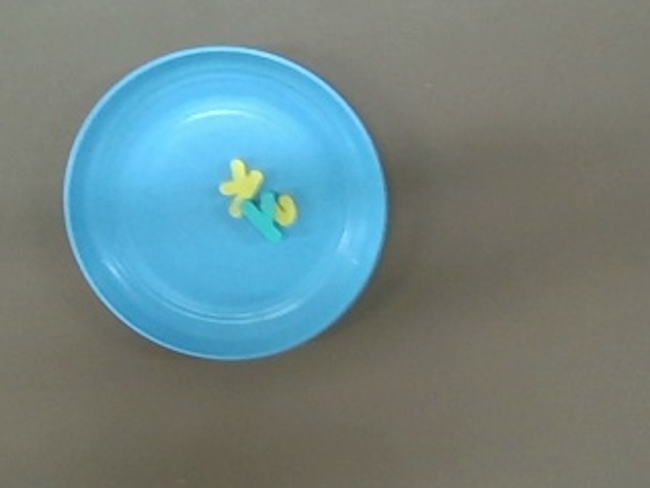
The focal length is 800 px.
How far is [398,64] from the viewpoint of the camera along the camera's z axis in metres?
0.50

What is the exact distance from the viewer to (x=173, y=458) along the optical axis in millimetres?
559

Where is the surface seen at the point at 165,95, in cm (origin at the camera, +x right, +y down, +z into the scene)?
(-9.8, -9.1, 48.6)

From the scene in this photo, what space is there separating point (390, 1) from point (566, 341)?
0.26 metres

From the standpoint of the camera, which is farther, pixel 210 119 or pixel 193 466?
pixel 193 466

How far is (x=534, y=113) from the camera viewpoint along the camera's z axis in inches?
20.26

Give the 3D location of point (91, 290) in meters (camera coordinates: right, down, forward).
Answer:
(-0.156, 0.031, 0.526)

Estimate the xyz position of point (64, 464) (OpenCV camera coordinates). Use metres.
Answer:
(-0.185, 0.156, 0.555)

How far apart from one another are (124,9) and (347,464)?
1.122 ft

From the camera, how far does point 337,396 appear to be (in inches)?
21.83

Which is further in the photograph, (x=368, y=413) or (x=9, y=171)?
(x=368, y=413)

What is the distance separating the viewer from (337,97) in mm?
477

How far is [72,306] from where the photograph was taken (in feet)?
1.73

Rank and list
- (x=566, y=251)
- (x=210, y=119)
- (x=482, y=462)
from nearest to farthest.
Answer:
(x=210, y=119) → (x=566, y=251) → (x=482, y=462)

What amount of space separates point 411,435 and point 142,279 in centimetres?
21.9

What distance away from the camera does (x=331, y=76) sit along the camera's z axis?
0.50 meters

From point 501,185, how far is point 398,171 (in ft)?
0.23

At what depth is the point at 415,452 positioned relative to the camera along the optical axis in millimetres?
569

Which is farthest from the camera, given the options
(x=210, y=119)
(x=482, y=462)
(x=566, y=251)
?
(x=482, y=462)

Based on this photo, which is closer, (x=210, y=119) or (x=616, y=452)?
(x=210, y=119)

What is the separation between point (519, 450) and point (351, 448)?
0.12m

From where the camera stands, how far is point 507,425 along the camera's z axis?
22.38 inches

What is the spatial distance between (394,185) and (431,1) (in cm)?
11.7
